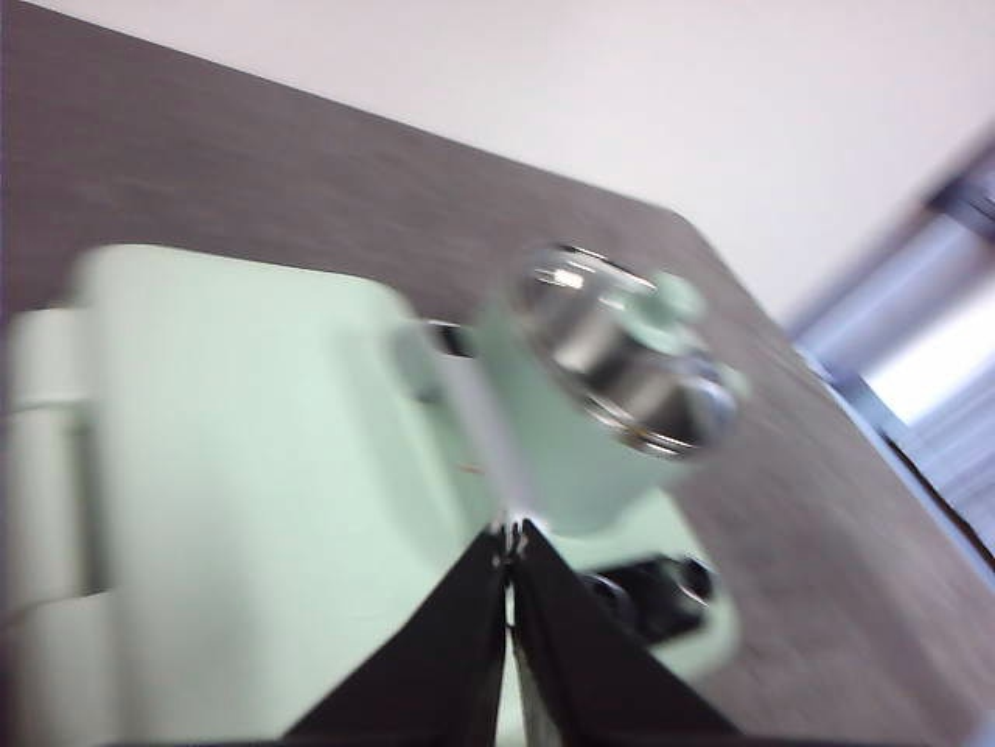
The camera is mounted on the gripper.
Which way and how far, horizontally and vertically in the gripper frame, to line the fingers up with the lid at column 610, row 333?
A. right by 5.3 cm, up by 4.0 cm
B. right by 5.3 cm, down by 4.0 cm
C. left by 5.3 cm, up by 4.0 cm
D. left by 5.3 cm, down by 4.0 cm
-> B. right by 5.3 cm, down by 4.0 cm
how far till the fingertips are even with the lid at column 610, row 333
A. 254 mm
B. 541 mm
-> A. 254 mm
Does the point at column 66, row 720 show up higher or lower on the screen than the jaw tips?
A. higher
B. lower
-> B. lower
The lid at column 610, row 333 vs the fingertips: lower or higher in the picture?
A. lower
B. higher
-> B. higher
